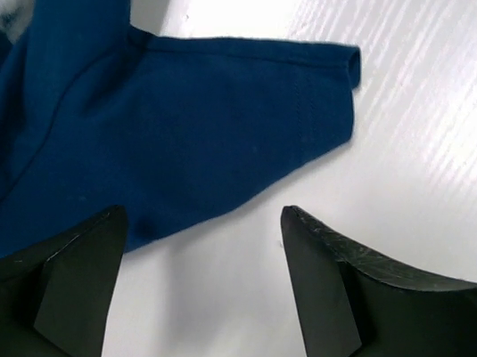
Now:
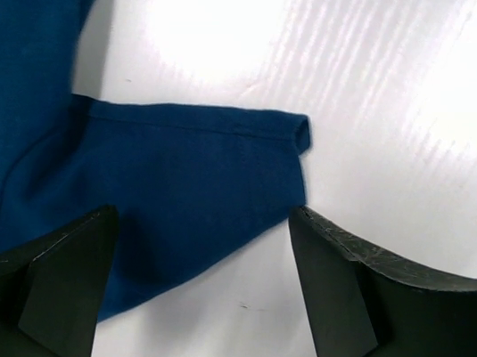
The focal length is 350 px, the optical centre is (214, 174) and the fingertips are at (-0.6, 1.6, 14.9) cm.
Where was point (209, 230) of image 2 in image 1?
[256, 158]
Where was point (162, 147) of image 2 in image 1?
[217, 76]
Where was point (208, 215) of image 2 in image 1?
[254, 145]
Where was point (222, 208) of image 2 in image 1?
[270, 137]
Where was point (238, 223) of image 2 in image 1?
[284, 153]
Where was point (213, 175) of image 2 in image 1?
[264, 104]
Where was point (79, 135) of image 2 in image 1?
[138, 63]
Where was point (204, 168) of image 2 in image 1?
[256, 97]
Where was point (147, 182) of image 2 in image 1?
[199, 108]
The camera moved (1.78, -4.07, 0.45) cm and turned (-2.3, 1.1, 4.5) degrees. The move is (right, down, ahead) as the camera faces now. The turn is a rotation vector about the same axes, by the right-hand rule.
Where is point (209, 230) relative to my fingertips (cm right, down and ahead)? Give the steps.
Match in image 1: (256, 158)
Lens distortion: small
Corrected for the turn = (256, 158) rotated by (2.3, -1.1, -4.5) degrees = (247, 141)
Parallax in y = 141 − 230 = -89 px
Pixels from centre = 141 − 174 = -33 px
Depth = (focal length × move down − pixels from centre × move ahead) ÷ parallax = (350 × (-4.07) − (-33) × 0.45) ÷ (-89) = (-1424.5 − (-14.85)) ÷ (-89) = -1409.65 ÷ (-89) = 15.8 cm
Right of the camera = (x − centre x) × depth ÷ focal length = (209 − 214) × 15.8 ÷ 350 = -0.2 cm
Down from the camera = (y − centre y) × depth ÷ focal length = (230 − 174) × 15.8 ÷ 350 = 2.5 cm
Offset = (right, down, depth) − fingertips = (-0.2, 2.5, 15.8) − (-0.6, 1.6, 14.9) = (0.4, 0.9, 0.9) cm
If I closed now, would that point be between the fingertips? maybe
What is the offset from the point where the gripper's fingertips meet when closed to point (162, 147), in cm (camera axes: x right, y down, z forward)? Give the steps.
Match in image 1: (217, 76)
Lens distortion: small
Corrected for the turn = (217, 76) rotated by (2.3, -1.1, -4.5) degrees = (202, 61)
Parallax in y = 61 − 147 = -86 px
Pixels from centre = 61 − 174 = -113 px
Depth = (focal length × move down − pixels from centre × move ahead) ÷ parallax = (350 × (-4.07) − (-113) × 0.45) ÷ (-86) = (-1424.5 − (-50.85)) ÷ (-86) = -1373.65 ÷ (-86) = 16.0 cm
Right of the camera = (x − centre x) × depth ÷ focal length = (162 − 214) × 16.0 ÷ 350 = -2.4 cm
Down from the camera = (y − centre y) × depth ÷ focal length = (147 − 174) × 16.0 ÷ 350 = -1.2 cm
Offset = (right, down, depth) − fingertips = (-2.4, -1.2, 16.0) − (-0.6, 1.6, 14.9) = (-1.8, -2.8, 1.1) cm
If I closed now, would that point be between the fingertips? no
